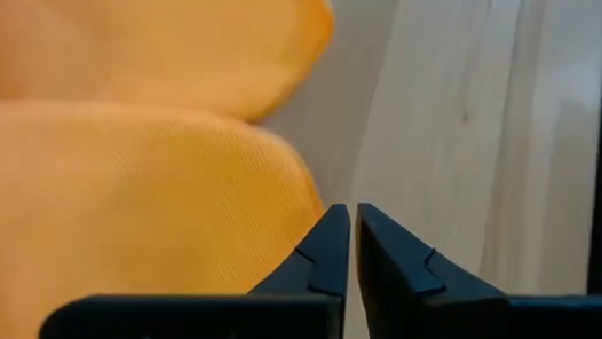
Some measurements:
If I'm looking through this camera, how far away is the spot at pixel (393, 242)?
79 mm
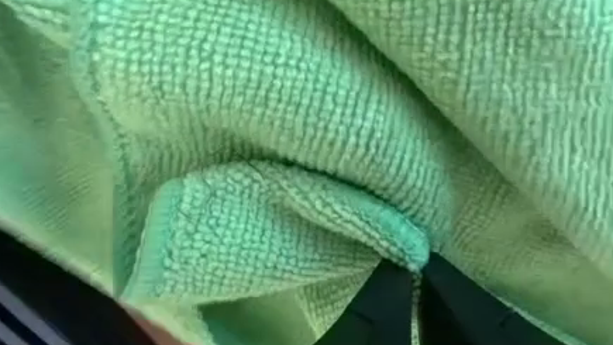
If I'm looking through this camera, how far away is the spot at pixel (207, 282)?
107 mm
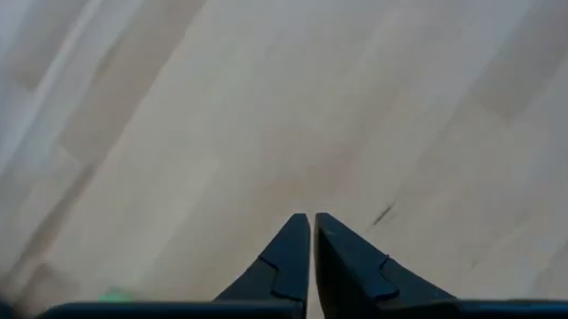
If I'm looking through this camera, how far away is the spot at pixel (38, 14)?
326 mm
